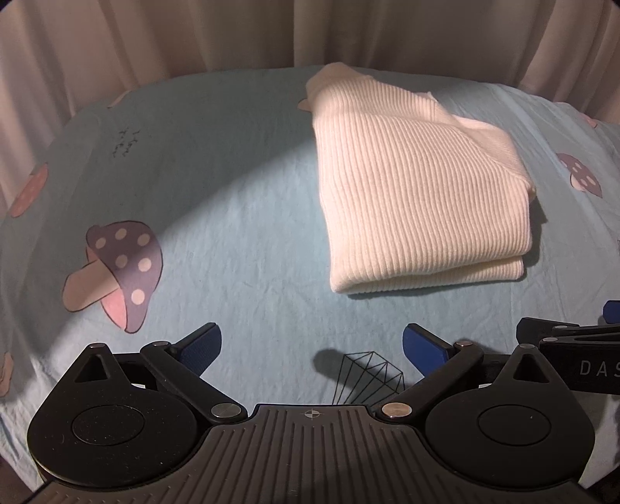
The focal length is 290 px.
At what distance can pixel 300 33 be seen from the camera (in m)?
0.397

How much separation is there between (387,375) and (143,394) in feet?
0.599

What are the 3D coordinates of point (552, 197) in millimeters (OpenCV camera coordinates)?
(298, -76, 270)

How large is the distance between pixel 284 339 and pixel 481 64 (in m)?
0.621

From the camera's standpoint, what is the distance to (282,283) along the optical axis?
0.251 meters

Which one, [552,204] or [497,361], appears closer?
[497,361]

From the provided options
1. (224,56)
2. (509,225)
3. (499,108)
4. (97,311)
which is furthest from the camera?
(224,56)

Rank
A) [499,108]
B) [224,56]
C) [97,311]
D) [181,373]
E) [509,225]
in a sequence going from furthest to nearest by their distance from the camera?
[224,56]
[499,108]
[97,311]
[509,225]
[181,373]

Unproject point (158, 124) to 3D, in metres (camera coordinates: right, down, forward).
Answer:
(-0.252, -0.218, 0.394)

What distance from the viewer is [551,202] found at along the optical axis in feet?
0.878

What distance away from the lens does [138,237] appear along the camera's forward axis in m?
0.294

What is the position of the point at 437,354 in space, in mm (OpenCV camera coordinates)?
(50, 38, 106)

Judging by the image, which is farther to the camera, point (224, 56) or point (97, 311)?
point (224, 56)

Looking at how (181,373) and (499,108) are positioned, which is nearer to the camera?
(181,373)

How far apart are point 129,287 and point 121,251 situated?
52mm

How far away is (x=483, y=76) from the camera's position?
0.453m

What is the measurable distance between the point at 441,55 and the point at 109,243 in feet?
2.104

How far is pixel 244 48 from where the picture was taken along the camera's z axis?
1.422 ft

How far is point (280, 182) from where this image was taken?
0.308 meters

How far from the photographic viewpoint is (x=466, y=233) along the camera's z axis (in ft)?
0.684

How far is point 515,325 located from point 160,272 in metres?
0.340

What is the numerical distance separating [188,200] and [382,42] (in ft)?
1.474

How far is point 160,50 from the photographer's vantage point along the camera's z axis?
0.408 metres
